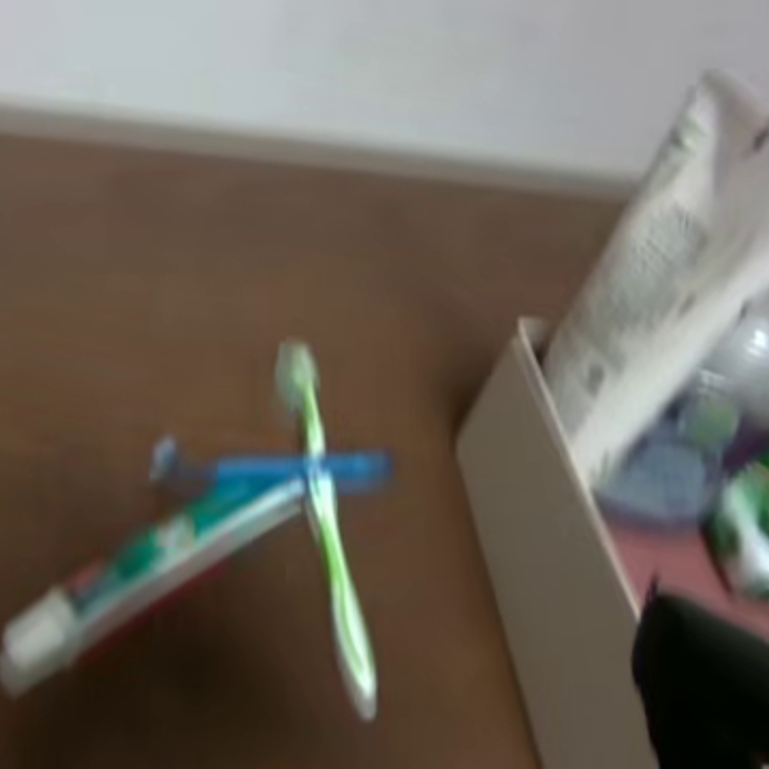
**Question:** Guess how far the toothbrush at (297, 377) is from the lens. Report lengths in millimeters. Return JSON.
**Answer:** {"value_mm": 380}

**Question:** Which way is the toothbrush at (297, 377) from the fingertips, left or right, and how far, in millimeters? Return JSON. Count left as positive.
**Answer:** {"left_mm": -3}

